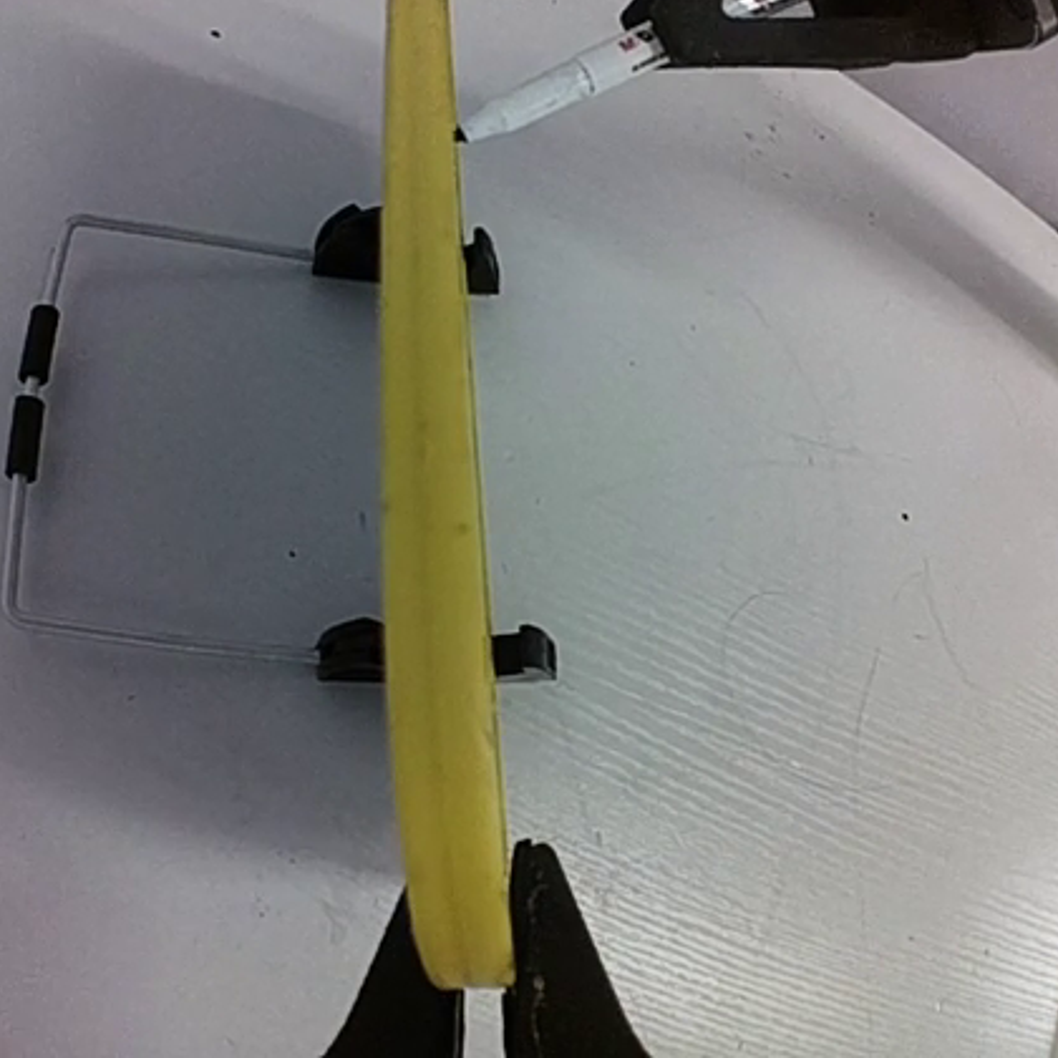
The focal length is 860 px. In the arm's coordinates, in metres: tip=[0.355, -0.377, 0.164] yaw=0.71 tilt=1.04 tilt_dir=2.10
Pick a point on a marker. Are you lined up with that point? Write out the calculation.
Marker: pixel (636, 51)
Spot straight below the gripper: (337, 898)
Error right in the picture ≈ 0.026 m
Error up in the picture ≈ 0.157 m
Picture right, in the arm's axes = (cos(yaw), sin(yaw)) = (cos(0.71), sin(0.71)) = (0.758, 0.652)
Picture up, in the arm's axes = (-sin(yaw), cos(yaw)) = (-0.652, 0.758)
Move = error right · picture right + error up · picture up = 0.026 · (0.758, 0.652) + 0.157 · (-0.652, 0.758) = (-0.083, 0.136) m
Goal = tip + move = (0.355, -0.377) + (-0.083, 0.136) = (0.272, -0.241) m
Length of the move = √((-0.083)² + 0.136²) = 0.159 m
Lined up (within 0.02 m)? 0.159 ≥ 0.02, so no
